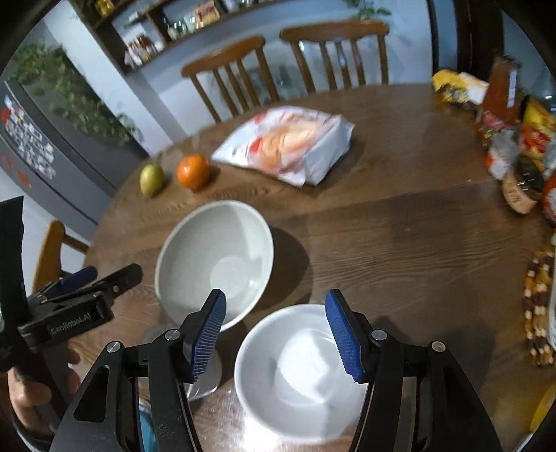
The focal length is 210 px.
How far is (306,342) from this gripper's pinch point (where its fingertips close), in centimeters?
8.8

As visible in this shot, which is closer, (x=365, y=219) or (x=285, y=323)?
(x=285, y=323)

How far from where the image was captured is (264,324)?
0.163 m

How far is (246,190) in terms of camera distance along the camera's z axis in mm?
316

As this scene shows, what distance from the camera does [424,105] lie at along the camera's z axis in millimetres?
293

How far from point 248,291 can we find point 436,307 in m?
0.202

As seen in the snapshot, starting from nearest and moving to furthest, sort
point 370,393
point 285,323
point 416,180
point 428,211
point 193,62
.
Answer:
point 370,393, point 285,323, point 428,211, point 416,180, point 193,62

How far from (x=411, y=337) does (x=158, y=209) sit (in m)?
0.448

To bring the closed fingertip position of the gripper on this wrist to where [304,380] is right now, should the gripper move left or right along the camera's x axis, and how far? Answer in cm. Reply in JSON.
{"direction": "right", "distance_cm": 2.6}

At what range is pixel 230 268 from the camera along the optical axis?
25.0cm

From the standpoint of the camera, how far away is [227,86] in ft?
3.008

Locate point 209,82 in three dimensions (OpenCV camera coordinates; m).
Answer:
(-0.391, -0.912, 0.978)

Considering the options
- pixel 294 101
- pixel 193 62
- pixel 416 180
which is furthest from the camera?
pixel 193 62

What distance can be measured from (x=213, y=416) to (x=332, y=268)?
0.718 feet

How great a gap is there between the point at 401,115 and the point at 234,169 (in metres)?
0.324

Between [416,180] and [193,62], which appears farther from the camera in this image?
[193,62]

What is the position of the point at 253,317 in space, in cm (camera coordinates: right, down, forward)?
(-2.4, 8.6, 22.0)

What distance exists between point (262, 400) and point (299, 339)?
6.9cm

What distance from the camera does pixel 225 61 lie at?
29.12 inches

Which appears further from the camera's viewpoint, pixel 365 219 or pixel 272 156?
pixel 272 156

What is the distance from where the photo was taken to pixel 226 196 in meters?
0.323

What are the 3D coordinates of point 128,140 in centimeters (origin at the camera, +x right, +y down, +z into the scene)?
(-95.2, -62.4, 104.0)

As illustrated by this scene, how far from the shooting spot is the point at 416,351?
0.067 meters

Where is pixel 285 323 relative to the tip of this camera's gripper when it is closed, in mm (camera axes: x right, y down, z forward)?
(7, 35, 41)

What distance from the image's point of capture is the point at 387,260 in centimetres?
20.1

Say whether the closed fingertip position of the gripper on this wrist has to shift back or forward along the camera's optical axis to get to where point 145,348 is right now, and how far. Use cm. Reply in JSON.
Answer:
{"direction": "back", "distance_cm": 5.9}

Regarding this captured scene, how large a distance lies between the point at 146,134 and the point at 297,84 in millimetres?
1012
